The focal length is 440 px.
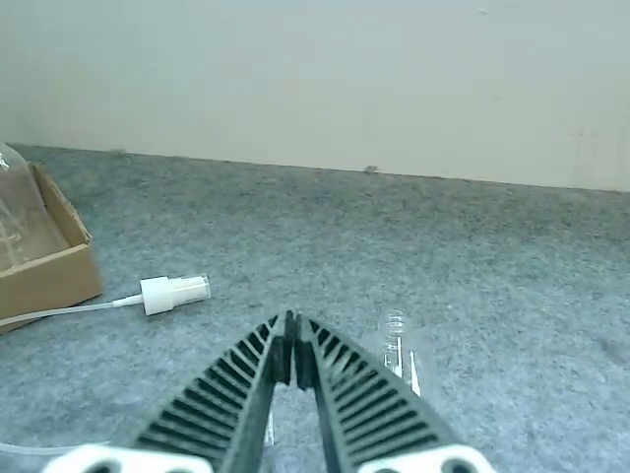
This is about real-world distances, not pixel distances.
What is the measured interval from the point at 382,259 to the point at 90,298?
0.671ft

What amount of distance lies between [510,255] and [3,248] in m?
0.39

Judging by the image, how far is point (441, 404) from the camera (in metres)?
0.24

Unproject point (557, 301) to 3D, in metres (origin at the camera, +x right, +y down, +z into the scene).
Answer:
(0.162, 0.045, 0.311)

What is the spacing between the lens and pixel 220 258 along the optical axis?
0.33 metres

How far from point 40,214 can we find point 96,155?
0.12 metres

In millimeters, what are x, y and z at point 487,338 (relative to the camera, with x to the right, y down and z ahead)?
(101, 64, 279)

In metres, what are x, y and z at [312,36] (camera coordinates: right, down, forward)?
(-0.012, -0.177, 0.393)

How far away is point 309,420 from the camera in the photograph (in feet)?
0.75

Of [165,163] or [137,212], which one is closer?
[137,212]

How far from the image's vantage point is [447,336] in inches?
10.98

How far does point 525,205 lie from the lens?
414mm

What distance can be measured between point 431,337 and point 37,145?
46.2 centimetres

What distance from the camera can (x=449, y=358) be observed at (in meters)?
0.27

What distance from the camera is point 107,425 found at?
22.2 centimetres

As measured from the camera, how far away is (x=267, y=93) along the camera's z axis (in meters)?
0.43

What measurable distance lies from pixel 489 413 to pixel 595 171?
31.3 centimetres

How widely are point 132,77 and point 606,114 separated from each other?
0.45 metres

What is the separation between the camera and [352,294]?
307mm

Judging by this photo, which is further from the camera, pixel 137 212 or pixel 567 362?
pixel 137 212

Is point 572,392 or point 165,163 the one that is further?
point 165,163

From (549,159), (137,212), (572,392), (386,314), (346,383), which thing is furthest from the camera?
(549,159)

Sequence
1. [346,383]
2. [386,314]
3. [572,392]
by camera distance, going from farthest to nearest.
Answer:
[386,314] > [572,392] > [346,383]
